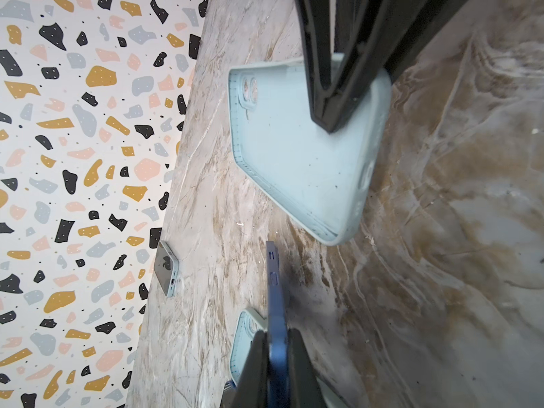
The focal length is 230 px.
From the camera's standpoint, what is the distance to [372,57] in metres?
0.068

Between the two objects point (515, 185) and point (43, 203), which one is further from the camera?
point (43, 203)

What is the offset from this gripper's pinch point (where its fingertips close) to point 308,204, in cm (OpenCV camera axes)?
(2.0, -5.5, 3.9)

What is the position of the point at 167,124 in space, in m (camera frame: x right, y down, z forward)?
(-0.281, -0.197, 0.630)

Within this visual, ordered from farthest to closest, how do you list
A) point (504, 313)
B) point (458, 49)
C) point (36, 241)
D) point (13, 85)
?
point (36, 241), point (13, 85), point (458, 49), point (504, 313)

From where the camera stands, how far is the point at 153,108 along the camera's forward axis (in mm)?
606

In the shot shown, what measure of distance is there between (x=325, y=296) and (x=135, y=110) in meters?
0.627

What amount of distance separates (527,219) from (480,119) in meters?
0.052

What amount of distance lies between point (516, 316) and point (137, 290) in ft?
2.462

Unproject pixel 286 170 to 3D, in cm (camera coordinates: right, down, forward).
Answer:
(0.9, -1.9, 14.8)

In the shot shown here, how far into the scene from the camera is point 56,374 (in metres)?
0.554

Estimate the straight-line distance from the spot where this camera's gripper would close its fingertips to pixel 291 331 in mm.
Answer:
11

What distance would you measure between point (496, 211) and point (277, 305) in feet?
0.374

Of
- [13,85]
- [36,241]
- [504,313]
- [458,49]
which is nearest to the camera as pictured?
[504,313]

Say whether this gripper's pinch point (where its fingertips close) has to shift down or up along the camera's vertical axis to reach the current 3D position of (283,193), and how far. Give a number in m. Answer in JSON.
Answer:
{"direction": "up", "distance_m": 0.061}

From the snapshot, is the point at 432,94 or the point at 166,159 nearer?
the point at 432,94

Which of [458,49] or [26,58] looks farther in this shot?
[26,58]

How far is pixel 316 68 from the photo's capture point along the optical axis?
0.088 meters

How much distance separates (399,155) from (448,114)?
3.2cm

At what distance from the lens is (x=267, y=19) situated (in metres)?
0.336

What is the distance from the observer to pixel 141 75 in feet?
1.913

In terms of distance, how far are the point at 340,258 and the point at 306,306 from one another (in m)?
0.051

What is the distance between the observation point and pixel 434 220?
0.130 meters

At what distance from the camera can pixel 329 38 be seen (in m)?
0.084

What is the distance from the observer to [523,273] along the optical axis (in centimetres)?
9.9

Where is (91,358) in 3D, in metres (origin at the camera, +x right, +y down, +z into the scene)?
(-0.478, 0.382, 0.593)

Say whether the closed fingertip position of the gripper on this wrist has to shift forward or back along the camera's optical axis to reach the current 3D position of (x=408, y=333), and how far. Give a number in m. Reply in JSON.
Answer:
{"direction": "forward", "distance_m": 0.037}
